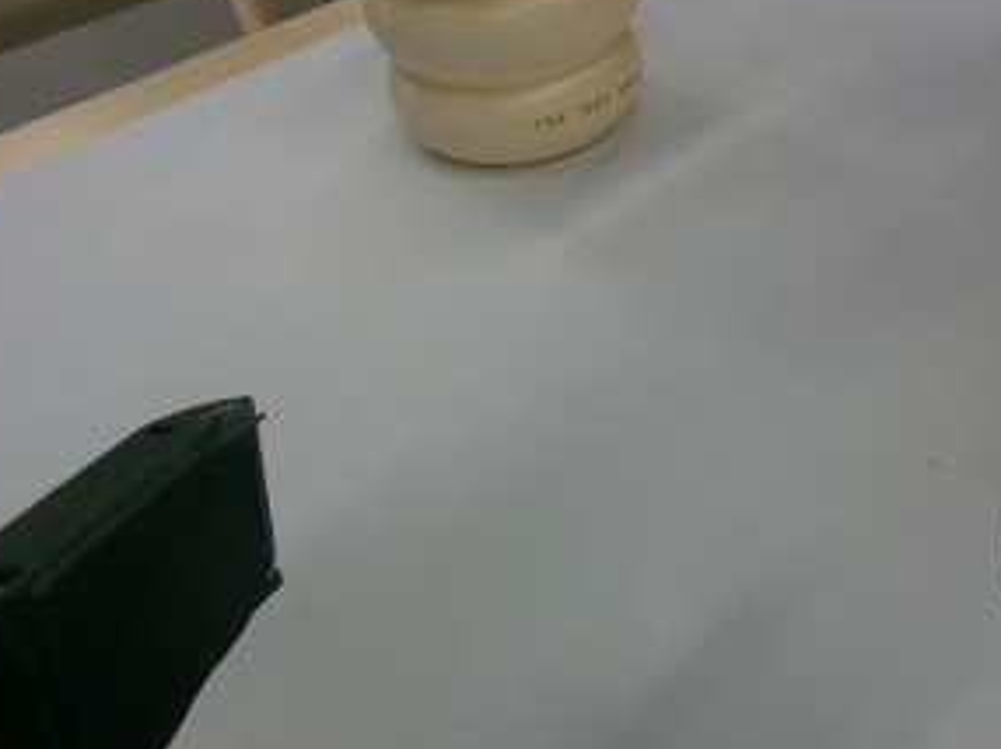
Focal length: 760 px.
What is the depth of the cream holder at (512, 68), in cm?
28.3
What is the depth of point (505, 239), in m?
0.270
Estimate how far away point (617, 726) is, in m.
0.159
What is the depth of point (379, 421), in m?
0.219
